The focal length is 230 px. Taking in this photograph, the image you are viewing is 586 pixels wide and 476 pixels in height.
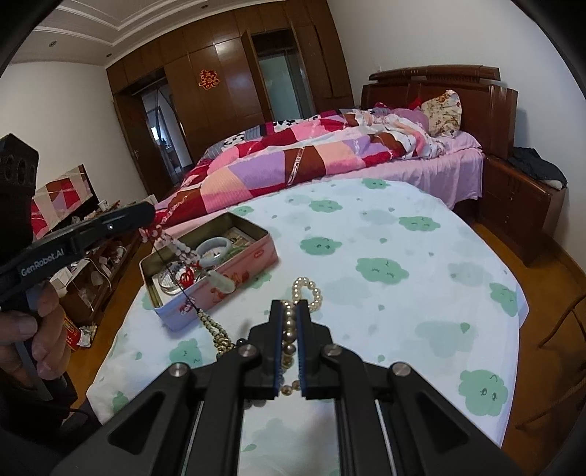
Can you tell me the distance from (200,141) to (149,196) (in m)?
1.106

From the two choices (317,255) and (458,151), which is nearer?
(317,255)

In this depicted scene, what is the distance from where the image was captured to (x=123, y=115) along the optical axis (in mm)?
2277

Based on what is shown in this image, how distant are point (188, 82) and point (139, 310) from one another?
339.1cm

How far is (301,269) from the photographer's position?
12.27 inches

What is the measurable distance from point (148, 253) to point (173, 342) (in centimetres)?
193.0

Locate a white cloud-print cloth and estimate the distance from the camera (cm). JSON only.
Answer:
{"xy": [403, 256], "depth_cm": 27.3}

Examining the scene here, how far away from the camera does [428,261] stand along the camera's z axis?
0.825ft

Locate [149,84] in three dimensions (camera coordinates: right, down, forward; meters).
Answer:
(-2.301, -2.789, 2.470)

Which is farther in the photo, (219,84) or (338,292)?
(219,84)

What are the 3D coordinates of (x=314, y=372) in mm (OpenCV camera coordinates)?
(10, 43, 71)

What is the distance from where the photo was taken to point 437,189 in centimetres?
93.0

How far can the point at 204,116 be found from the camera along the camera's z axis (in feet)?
8.807

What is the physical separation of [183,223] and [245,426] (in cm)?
92.0

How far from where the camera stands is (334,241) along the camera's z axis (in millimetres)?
341

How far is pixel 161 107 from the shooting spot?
123.99 inches

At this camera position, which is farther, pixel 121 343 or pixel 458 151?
pixel 458 151

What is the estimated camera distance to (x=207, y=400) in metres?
0.052

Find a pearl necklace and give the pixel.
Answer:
[306, 291]
